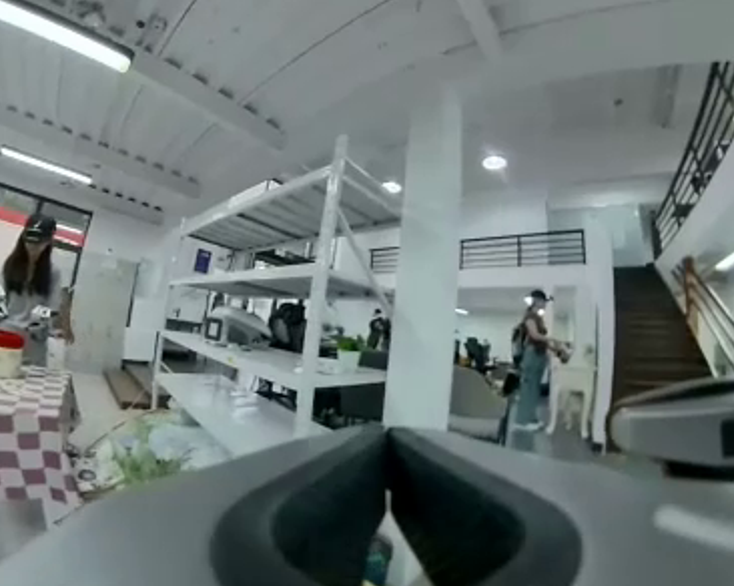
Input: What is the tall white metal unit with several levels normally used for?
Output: Storing or displaying items
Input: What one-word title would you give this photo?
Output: Workspace
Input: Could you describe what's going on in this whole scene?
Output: This is a bright indoor space with white walls and ceiling, a tall white shelving unit and a staircase on the right. A person in a dark cap stands near a checked tablecloth on the left, while another person in a cap stands by a small white table further back. Dark gripper parts fill the bottom of the view.
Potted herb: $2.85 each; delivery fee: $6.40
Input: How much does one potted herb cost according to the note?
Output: $2.85
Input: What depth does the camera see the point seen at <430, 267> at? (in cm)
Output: 137 cm
